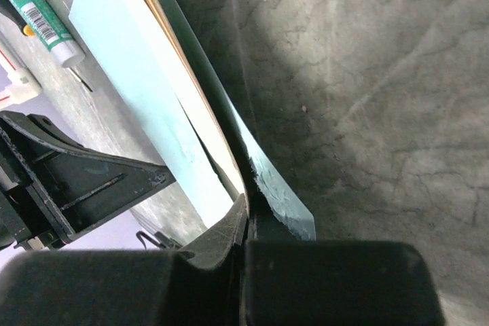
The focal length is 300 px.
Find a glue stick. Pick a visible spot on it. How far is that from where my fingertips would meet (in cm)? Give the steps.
Where the fingertips would meet: pixel (254, 198), depth ≈ 14.9 cm
Glue stick: pixel (49, 34), depth ≈ 20.8 cm
Forward = object depth - fingertip depth = 20.8 - 14.9 = 5.9 cm
Right of the fingertips ≈ -14.9 cm
Down from the fingertips ≈ -11.0 cm
Distance = √(forward² + right² + down²) = √(5.9² + (-14.9)² + (-11.0)²) = 19.4 cm
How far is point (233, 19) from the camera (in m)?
0.09
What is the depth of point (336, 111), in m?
0.08
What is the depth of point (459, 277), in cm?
8.7
